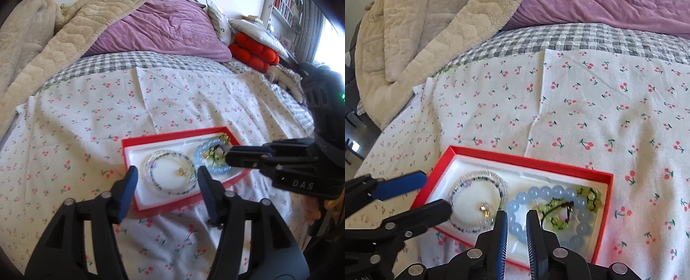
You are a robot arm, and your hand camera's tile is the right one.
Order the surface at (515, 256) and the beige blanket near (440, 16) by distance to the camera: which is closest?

The surface at (515, 256), by the look of it.

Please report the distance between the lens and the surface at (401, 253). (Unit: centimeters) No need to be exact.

20 centimeters, roughly.

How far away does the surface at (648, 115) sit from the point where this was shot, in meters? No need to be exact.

About 0.21 meters.

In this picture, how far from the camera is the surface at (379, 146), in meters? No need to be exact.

Somewhere near 0.42 meters.

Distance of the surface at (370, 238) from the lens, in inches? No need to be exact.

Maybe 3 inches.

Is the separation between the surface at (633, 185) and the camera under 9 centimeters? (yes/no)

no

